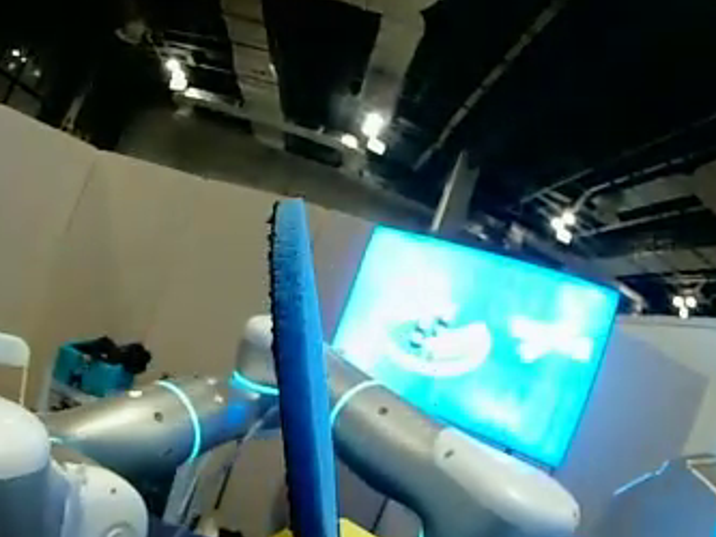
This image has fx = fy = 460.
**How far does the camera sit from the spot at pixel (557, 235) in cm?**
661 centimetres

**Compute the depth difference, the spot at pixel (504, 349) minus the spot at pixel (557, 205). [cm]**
-470 centimetres

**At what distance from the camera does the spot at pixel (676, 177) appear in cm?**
446 centimetres

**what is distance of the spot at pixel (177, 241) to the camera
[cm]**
243 centimetres

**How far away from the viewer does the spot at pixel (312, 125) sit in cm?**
661 centimetres

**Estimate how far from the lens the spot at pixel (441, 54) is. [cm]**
450 centimetres

